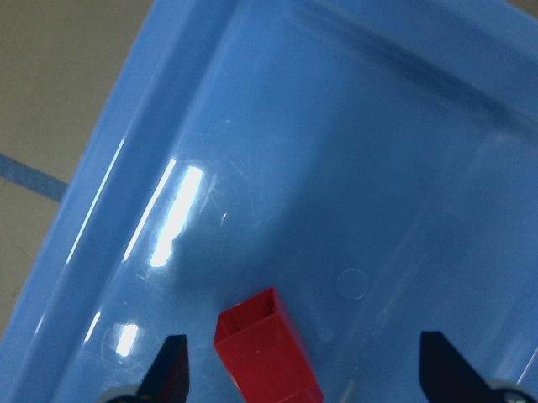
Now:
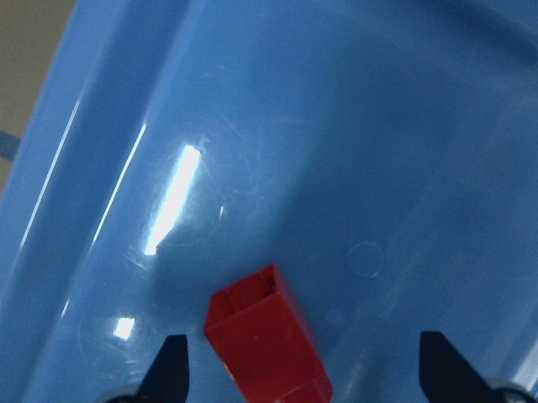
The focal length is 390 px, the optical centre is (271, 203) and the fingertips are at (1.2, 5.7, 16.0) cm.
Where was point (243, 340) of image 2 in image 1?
[247, 354]
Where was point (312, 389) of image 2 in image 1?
[305, 397]
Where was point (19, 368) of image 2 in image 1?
[48, 378]
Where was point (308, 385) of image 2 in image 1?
[301, 393]
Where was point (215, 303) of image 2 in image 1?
[222, 321]
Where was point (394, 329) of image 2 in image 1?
[380, 346]
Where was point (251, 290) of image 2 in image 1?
[253, 311]
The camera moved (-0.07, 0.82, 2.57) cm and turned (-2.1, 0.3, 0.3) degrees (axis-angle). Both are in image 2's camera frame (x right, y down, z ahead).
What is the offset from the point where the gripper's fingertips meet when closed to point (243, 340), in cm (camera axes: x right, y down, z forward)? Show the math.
In image 1: (247, 354)
Lens distortion: small
Corrected for the turn = (247, 354) rotated by (2.1, -0.3, -0.3) degrees = (246, 338)
Parallax in x = 246 - 243 = 3 px, too small to triangulate
Depth by eye: about 13.8 cm
Right of the camera = (x - centre x) * depth / focal length = (243 - 271) * 13.8 / 390 = -1.0 cm
Down from the camera = (y - centre y) * depth / focal length = (340 - 203) * 13.8 / 390 = 4.8 cm
Offset = (right, down, depth) - fingertips = (-1.0, 4.8, 13.8) - (1.2, 5.7, 16.0) = (-2.2, -0.9, -2.2) cm
If I closed now, would that point be between the fingertips? maybe
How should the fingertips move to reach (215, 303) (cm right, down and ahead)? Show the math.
In image 1: (222, 321)
Lens distortion: small
Corrected for the turn = (222, 321) rotated by (2.1, -0.3, -0.3) degrees = (221, 306)
Parallax in x = 221 - 215 = 6 px, too small to triangulate
Depth by eye: about 15.4 cm
Right of the camera = (x - centre x) * depth / focal length = (215 - 271) * 15.4 / 390 = -2.2 cm
Down from the camera = (y - centre y) * depth / focal length = (303 - 203) * 15.4 / 390 = 3.9 cm
Offset = (right, down, depth) - fingertips = (-2.2, 3.9, 15.4) - (1.2, 5.7, 16.0) = (-3.4, -1.8, -0.6) cm
If I closed now, would that point be between the fingertips? no
